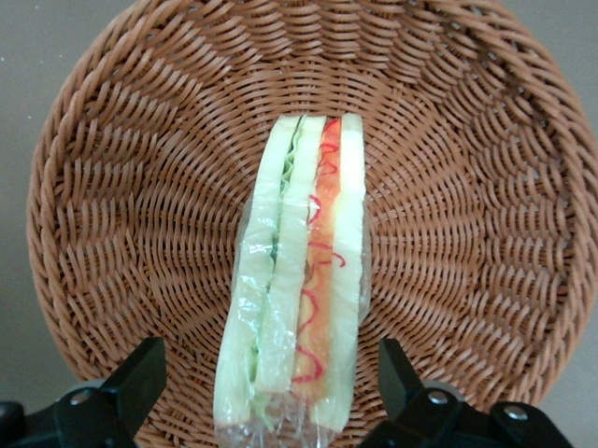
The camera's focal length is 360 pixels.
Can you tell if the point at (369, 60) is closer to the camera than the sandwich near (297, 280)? no
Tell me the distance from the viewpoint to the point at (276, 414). 11.9 cm
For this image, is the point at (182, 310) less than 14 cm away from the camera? no
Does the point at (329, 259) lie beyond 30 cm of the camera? no
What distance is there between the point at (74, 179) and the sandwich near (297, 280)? 13.9 cm
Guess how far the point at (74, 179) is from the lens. 19.2 cm
